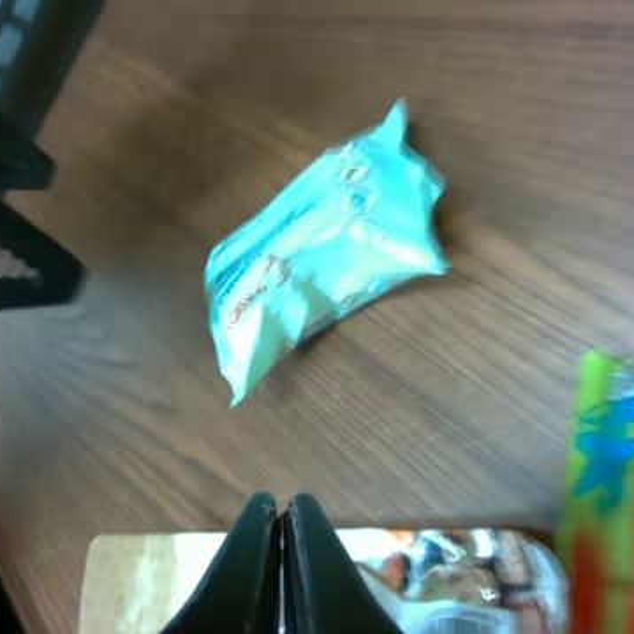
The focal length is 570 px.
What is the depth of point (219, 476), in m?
0.294
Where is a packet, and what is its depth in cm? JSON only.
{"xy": [337, 243], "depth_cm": 20.8}
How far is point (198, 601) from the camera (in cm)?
6.0
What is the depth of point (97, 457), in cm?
36.0
